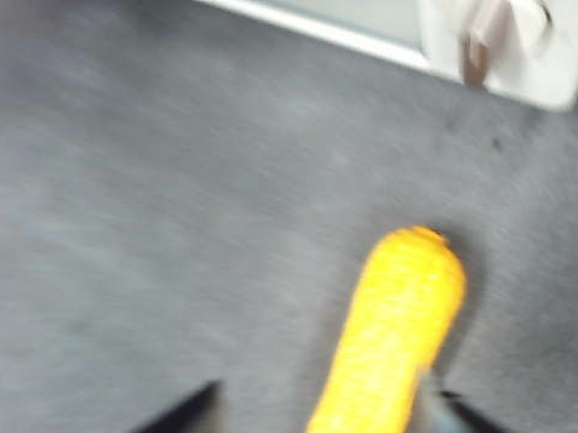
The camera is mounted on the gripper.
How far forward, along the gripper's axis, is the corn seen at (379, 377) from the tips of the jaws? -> 77 mm
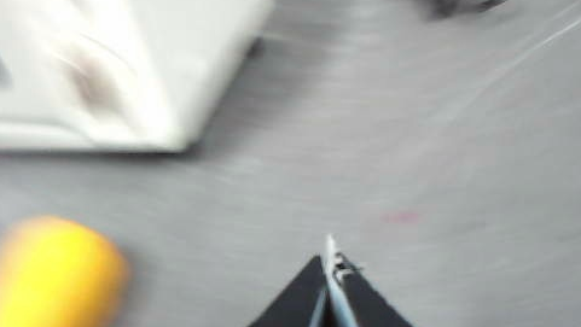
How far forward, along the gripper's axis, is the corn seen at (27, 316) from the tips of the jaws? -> 82 mm
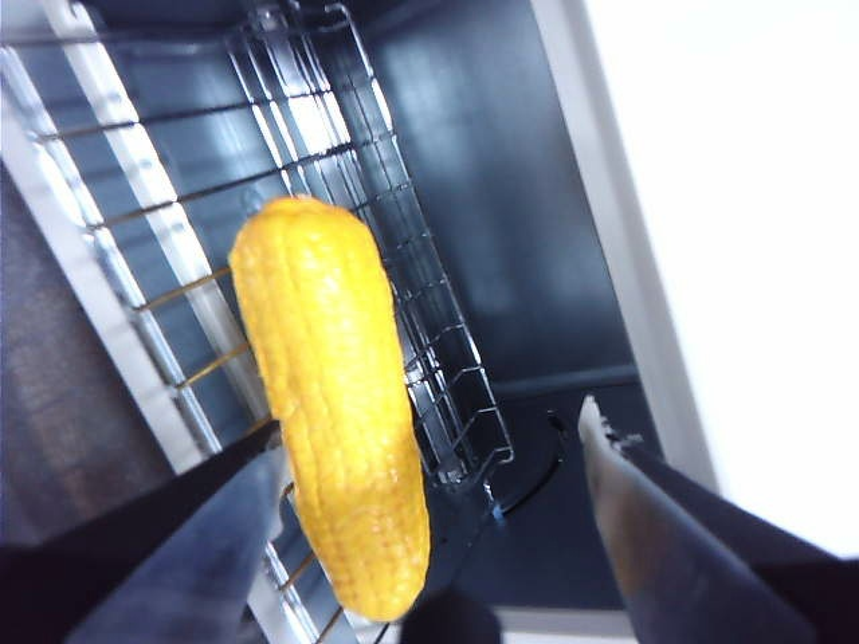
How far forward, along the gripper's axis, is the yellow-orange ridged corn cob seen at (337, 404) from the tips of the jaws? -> 33 mm
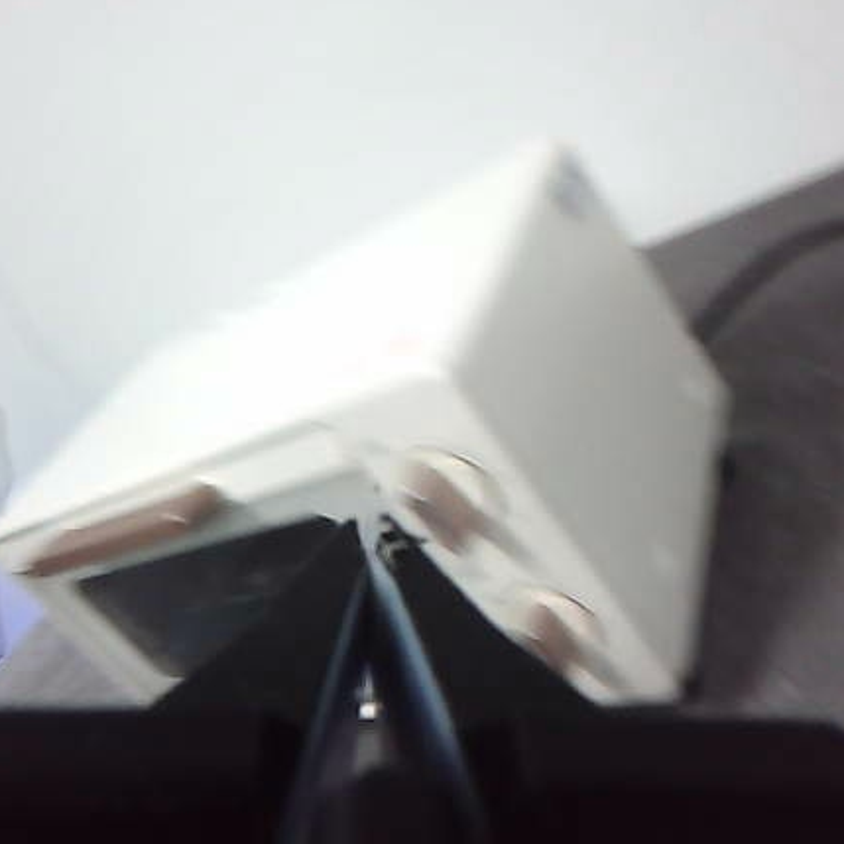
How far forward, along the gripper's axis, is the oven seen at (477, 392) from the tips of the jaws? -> 179 mm
